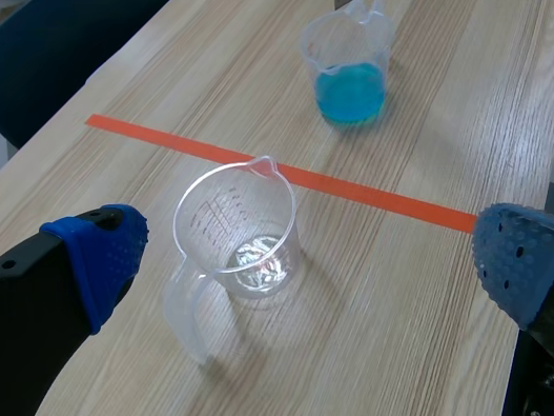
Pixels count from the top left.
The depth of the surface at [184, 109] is 525 mm.
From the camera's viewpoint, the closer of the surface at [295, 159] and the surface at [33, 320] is the surface at [33, 320].
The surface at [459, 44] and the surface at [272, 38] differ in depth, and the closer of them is the surface at [459, 44].
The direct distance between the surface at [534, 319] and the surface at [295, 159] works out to 359 mm.
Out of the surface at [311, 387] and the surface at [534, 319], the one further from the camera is the surface at [311, 387].
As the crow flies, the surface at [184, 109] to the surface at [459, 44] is 343 mm.
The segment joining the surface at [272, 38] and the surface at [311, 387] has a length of 455 mm.
